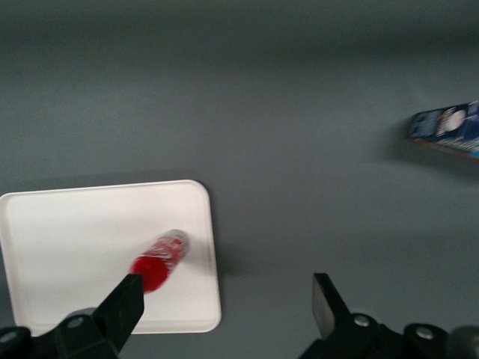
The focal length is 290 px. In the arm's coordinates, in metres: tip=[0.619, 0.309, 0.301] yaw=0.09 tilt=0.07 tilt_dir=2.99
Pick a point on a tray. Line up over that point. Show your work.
Tray: at (68, 224)
Spot straight below the gripper: (251, 191)
Gap right in the picture ~ -0.312 m
Gap up in the picture ~ -0.055 m
Picture right, in the arm's axes = (cos(yaw), sin(yaw)) = (cos(0.09), sin(0.09)) = (0.996, 0.090)
Picture up, in the arm's axes = (-sin(yaw), cos(yaw)) = (-0.090, 0.996)
Move = gap right * picture right + gap up * picture up = -0.312 * (0.996, 0.090) + (-0.055) * (-0.090, 0.996) = (-0.306, -0.083) m
New position = tip + move = (0.619, 0.309) + (-0.306, -0.083) = (0.313, 0.226) m
Distance to move = sqrt((-0.306)**2 + (-0.083)**2) = 0.317 m
Lined up already (within 0.02 m)? 0.317 >= 0.02, so no
